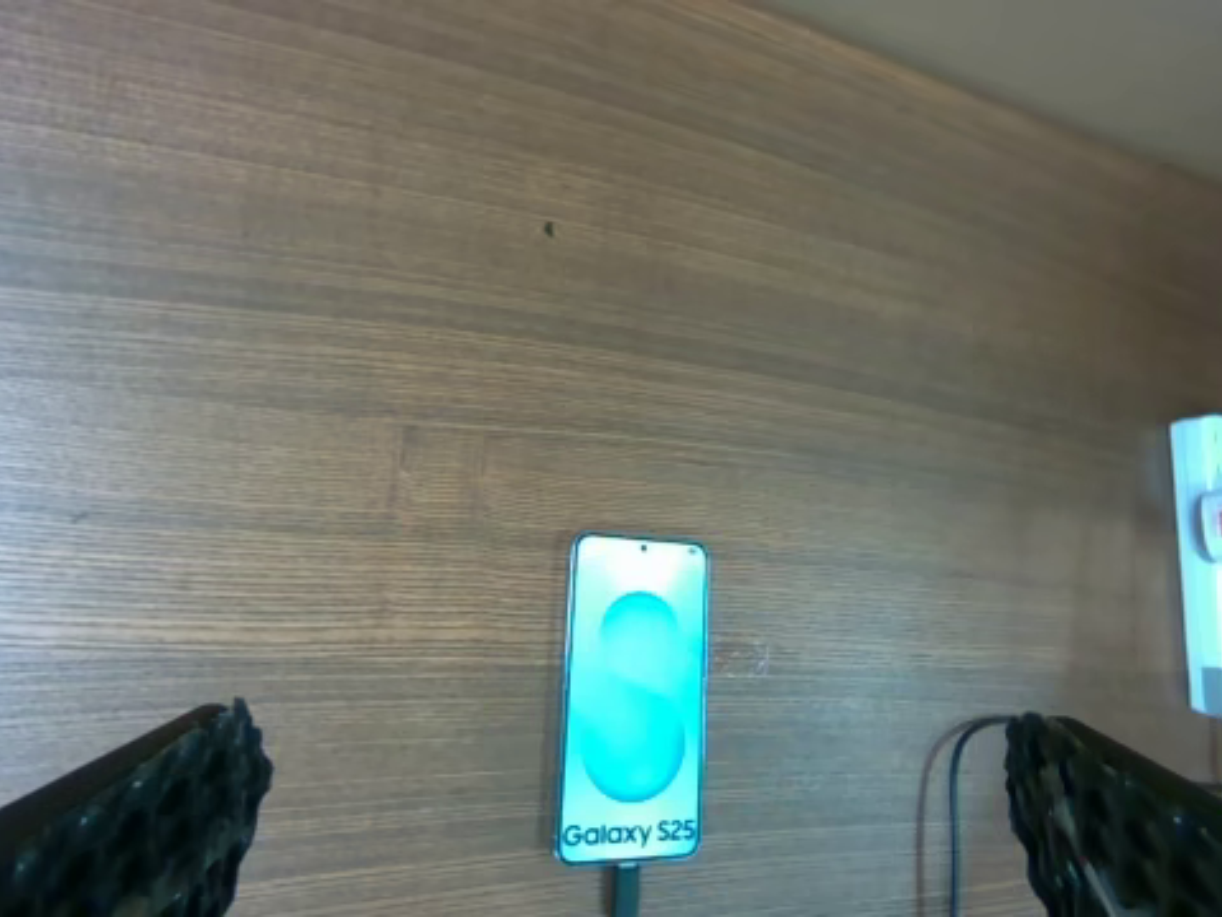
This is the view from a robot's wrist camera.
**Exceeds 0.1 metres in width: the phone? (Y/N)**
N

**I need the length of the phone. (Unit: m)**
0.142 metres

